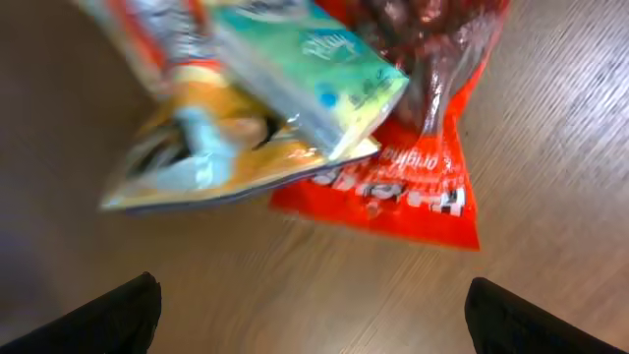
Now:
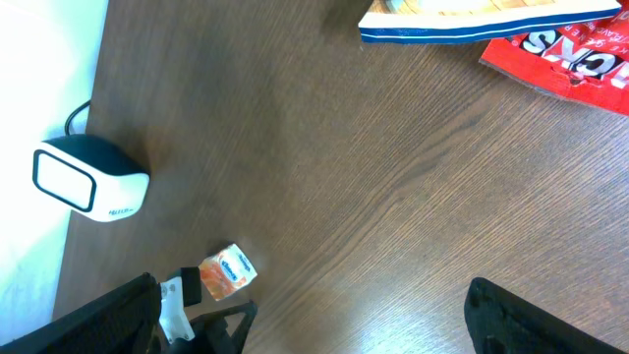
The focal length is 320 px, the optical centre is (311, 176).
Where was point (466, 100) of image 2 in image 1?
[289, 220]
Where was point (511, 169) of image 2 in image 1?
[358, 277]
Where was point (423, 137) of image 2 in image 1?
[260, 262]
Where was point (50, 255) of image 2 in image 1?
out of view
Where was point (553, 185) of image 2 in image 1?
[401, 283]
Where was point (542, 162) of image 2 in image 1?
[383, 265]
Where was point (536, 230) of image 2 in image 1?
[402, 327]
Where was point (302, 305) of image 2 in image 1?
out of view
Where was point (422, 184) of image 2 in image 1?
[278, 307]
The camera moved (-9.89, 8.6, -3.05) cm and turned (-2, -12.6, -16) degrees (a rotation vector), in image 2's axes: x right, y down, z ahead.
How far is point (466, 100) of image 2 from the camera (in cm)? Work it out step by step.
Same point in image 1: (289, 220)
Lens distortion: small
Corrected for the turn = (289, 220) rotated by (2, 12.6, 16) degrees = (349, 211)
Shift in x = 349 - 466 = -117 px
Pixels from centre = 349 - 311 = 38 px
Depth = (focal length * move right - pixels from centre * move ahead) / shift = (320 * (-9.89) - 38 * (-3.05)) / (-117) = (-3164.8 - (-115.9)) / (-117) = -3048.9 / (-117) = 26.1 cm
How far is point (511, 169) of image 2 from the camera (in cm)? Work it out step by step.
Same point in image 1: (358, 277)
Lens distortion: small
Corrected for the turn = (358, 277) rotated by (2, 12.6, 16) degrees = (401, 289)
Shift in y = 289 - 169 = 120 px
Pixels from centre = 289 - 176 = 113 px
Depth = (focal length * move down - pixels from centre * move ahead) / shift = (320 * 8.6 - 113 * (-3.05)) / 120 = (2752 - (-344.65)) / 120 = 3096.65 / 120 = 25.8 cm
